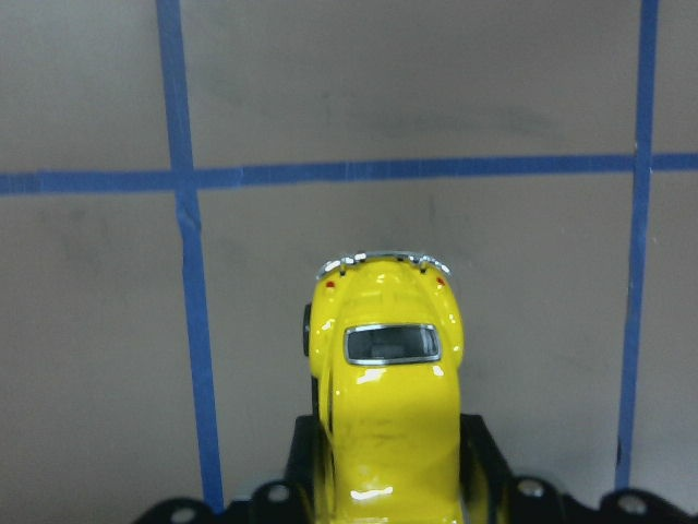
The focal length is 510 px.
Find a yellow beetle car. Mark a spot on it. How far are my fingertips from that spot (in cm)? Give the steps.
Where the fingertips would meet: at (388, 444), depth ≈ 16.0 cm
Yellow beetle car: at (384, 341), depth ≈ 14.6 cm
Forward = object depth − fingertip depth = 14.6 − 16.0 = -1.4 cm
Right of the fingertips ≈ -0.2 cm
Down from the fingertips ≈ -3.5 cm
Distance = √(forward² + right² + down²) = √((-1.4)² + (-0.2)² + (-3.5)²) = 3.8 cm
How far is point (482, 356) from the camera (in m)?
0.278
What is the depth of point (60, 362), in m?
0.241
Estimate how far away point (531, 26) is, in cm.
25.2
